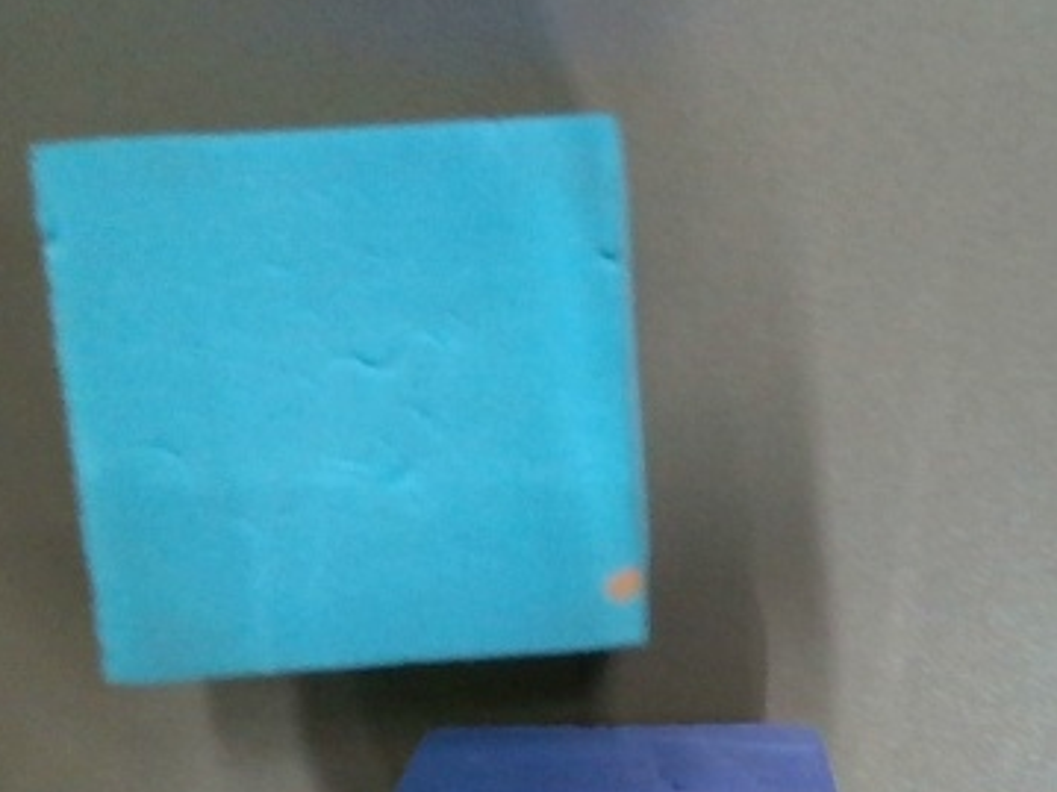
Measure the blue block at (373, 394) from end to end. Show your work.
True size ≈ 6.1 cm
Opposite edges: (70, 415), (634, 376)
Size in the image = √((634 − 70)² + (415 − 376)²) = 565 px
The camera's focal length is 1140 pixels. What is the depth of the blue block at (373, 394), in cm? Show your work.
Depth = focal length × true size ÷ size in the image = 1140 × 6.1 ÷ 565 = 12.3 cm
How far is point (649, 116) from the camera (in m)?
0.175
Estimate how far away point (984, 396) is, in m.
0.181
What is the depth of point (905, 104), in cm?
17.4
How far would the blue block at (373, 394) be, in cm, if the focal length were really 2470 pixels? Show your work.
Depth = focal length × true size ÷ size in the image = 2470 × 6.1 ÷ 565 = 26.7 cm
